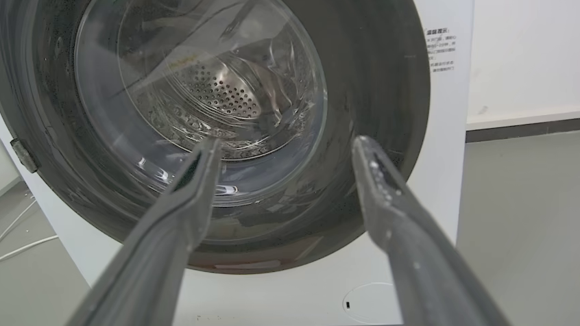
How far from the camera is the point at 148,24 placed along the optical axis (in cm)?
36.8

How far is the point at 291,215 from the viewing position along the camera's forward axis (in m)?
0.427

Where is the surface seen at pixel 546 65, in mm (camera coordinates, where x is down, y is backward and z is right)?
(-216, -738, 571)

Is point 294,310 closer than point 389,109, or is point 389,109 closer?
point 389,109

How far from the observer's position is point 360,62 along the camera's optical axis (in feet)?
1.041

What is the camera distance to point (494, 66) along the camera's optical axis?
751 millimetres

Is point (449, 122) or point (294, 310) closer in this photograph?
point (449, 122)

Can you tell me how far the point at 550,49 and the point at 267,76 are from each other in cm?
68.7

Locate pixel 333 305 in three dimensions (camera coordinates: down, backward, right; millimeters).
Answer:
(226, -568, 69)

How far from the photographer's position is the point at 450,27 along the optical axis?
30.5 cm

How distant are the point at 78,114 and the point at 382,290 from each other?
0.493m

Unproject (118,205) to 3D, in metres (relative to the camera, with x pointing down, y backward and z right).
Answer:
(0.058, -0.458, -0.232)

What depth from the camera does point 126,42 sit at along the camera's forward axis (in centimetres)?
38.0

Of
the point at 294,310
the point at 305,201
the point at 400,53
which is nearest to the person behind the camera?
the point at 400,53

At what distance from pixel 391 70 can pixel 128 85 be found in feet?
1.040

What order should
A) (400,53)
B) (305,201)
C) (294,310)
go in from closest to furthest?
(400,53) → (305,201) → (294,310)

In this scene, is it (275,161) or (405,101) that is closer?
(405,101)

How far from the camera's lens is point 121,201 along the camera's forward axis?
1.497ft

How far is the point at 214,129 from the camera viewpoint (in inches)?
18.09

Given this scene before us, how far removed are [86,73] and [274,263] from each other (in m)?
0.328

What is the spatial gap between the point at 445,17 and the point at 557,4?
1.909 feet

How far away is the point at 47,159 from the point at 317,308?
0.455 meters

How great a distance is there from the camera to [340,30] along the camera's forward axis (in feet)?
1.004
